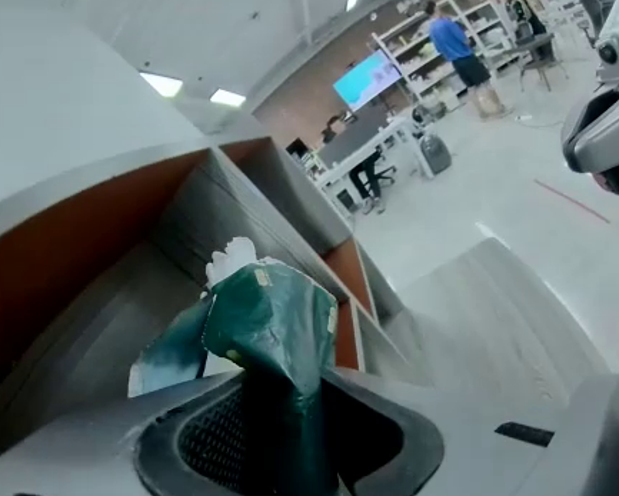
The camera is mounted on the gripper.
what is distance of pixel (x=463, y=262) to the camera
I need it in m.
0.554 meters
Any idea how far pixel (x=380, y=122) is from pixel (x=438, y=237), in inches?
53.7 inches
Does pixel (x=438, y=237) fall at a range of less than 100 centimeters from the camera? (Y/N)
N
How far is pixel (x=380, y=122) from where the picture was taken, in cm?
214.8 centimeters
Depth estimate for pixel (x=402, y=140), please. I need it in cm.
271.9 centimeters
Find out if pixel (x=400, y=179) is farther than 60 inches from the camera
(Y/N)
Y
